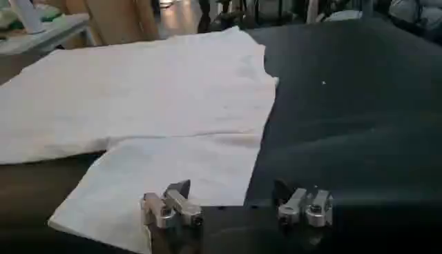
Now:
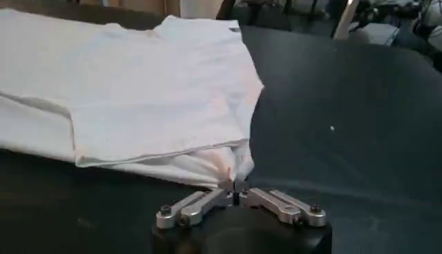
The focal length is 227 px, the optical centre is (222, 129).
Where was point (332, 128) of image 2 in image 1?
[323, 82]
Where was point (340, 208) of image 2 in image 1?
[347, 130]
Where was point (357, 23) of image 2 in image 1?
[322, 14]
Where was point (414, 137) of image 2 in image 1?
[391, 75]
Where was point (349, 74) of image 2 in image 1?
[327, 46]
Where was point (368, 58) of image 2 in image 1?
[339, 31]
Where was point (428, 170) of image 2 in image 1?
[407, 93]
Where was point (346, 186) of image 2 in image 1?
[347, 116]
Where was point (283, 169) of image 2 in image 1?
[296, 117]
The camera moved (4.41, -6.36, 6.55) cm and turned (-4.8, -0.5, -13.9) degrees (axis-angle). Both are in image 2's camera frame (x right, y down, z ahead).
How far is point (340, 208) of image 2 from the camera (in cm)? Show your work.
Match in image 1: (347, 130)
Lens distortion: small
Without the rotation = (347, 130) rotated by (4.8, 0.5, 13.9) degrees = (348, 141)
Parallax in y = 141 − 208 = -67 px
Pixels from centre = 141 − 129 = 12 px
Depth = (focal length × move down − pixels from centre × move ahead) / parallax = (227 × (-6.36) − 12 × 6.55) / (-67) = (-1443.72 − 78.6) / (-67) = -1522.32 / (-67) = 22.7 cm
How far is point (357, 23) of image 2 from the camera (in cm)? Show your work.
Match in image 1: (322, 14)
Lens distortion: small
Without the rotation = (322, 14) rotated by (4.8, 0.5, 13.9) degrees = (357, 18)
Parallax in y = 18 − 23 = -5 px, too small to triangulate
Estimated depth ≈ 162.6 cm
